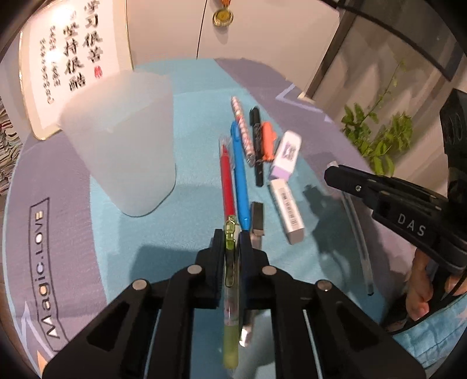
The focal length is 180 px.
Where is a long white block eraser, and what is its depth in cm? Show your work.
Position in the image: (287, 210)
Endpoints: (276, 178), (299, 242)
Size in the image = √((299 − 276)² + (242 − 178)²) = 68 px
Actual size ≈ 6.5 cm
Depth = focal length × actual size ÷ size in the image = 180 × 6.5 ÷ 68 = 17.2 cm
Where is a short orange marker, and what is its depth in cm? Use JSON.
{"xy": [268, 141], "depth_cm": 20.4}
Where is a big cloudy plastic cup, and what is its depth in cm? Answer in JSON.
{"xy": [123, 140], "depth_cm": 7.1}
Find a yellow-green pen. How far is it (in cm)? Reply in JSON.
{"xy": [230, 291], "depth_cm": 9.9}
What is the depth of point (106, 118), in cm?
9.5
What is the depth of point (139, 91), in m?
0.097
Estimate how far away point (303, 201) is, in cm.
18.1
